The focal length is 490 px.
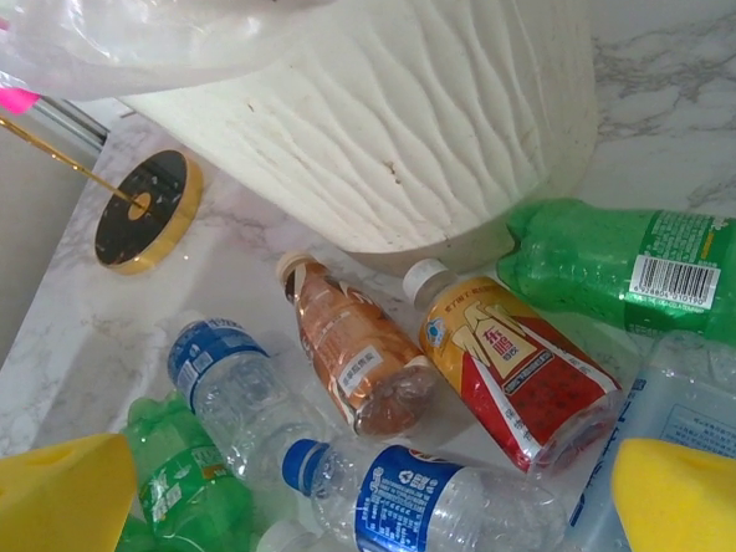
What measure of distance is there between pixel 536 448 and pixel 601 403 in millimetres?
33

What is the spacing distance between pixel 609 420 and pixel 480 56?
16.4 cm

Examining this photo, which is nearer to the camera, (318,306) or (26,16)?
(26,16)

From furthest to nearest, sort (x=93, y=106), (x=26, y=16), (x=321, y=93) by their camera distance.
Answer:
(x=93, y=106), (x=321, y=93), (x=26, y=16)

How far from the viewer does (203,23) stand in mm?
144

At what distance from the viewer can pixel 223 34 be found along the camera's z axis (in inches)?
5.82

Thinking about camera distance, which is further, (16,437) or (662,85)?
(16,437)

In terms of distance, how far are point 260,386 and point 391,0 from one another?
0.233 meters

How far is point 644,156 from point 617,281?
11.8cm

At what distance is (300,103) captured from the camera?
0.589ft

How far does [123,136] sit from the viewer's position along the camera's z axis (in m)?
0.708

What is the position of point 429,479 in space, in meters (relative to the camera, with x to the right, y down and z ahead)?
(0.029, 0.095, 0.228)

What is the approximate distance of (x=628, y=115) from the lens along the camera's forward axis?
1.019ft

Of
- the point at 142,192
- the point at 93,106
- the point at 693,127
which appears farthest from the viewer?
the point at 93,106

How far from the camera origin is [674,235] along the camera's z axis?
20.9 cm

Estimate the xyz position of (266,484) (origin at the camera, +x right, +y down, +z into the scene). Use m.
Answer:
(-0.062, 0.128, 0.300)

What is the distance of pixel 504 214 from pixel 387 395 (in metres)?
0.120

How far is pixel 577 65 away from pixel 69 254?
63.9 centimetres

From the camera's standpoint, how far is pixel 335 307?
0.972ft

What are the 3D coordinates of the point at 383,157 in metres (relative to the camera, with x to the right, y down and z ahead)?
(0.007, -0.052, 0.213)

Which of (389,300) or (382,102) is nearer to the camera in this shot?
(382,102)

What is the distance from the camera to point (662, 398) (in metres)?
0.191

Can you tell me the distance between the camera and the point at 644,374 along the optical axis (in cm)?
20.0
